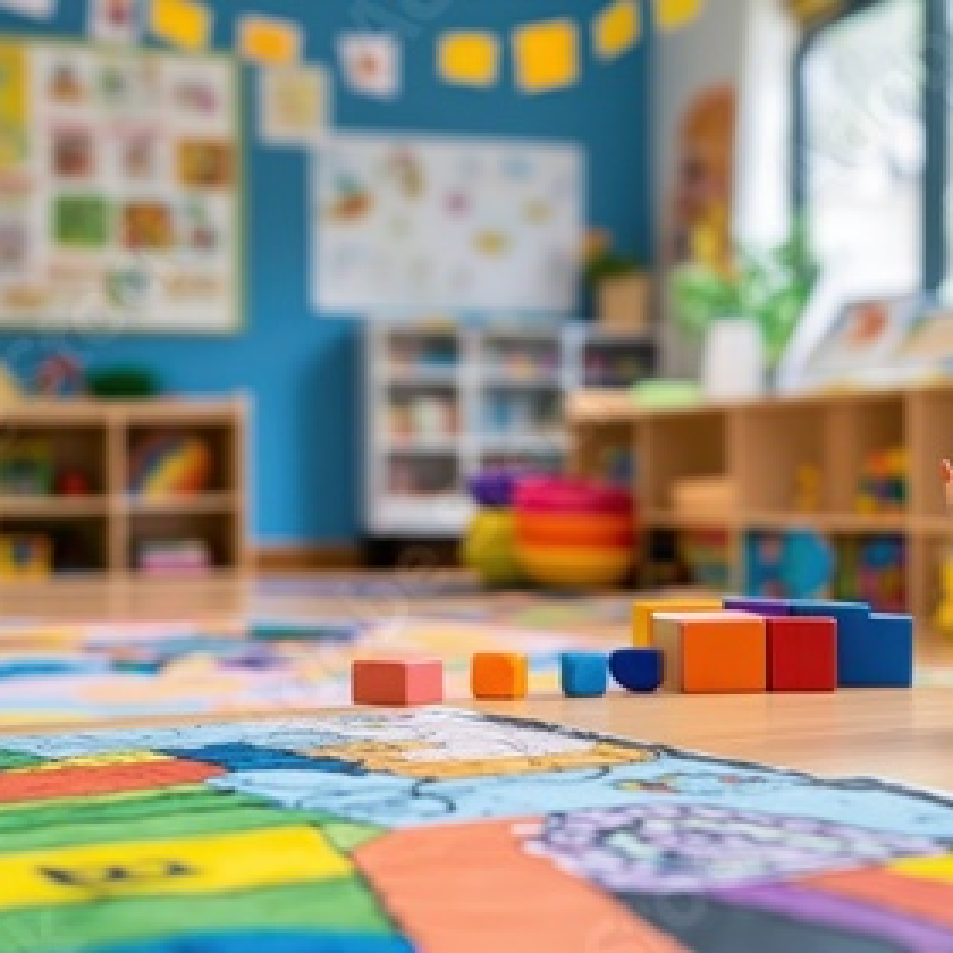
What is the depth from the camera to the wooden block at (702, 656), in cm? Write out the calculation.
Edge pixels: (654, 645), (766, 645)
True size across the line of sight ≈ 7.5 cm
Size in the image = 766 - 654 = 112 px
Focal length ≈ 1900 px
Depth = focal length · true size / size in the image = 1900 · 7.5 / 112 = 127.2 cm
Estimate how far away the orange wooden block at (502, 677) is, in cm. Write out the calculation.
Edge pixels: (470, 675), (527, 675)
True size across the line of sight ≈ 3.8 cm
Size in the image = 527 - 470 = 57 px
Depth = focal length · true size / size in the image = 1900 · 3.8 / 57 = 126.7 cm
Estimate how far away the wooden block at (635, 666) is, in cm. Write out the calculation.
Edge pixels: (608, 667), (662, 667)
True size across the line of sight ≈ 3.6 cm
Size in the image = 662 - 608 = 54 px
Depth = focal length · true size / size in the image = 1900 · 3.6 / 54 = 126.7 cm
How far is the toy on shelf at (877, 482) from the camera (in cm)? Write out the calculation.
Edge pixels: (881, 447), (881, 512)
True size across the line of sight ≈ 14.1 cm
Size in the image = 512 - 447 = 65 px
Depth = focal length · true size / size in the image = 1900 · 14.1 / 65 = 412.2 cm
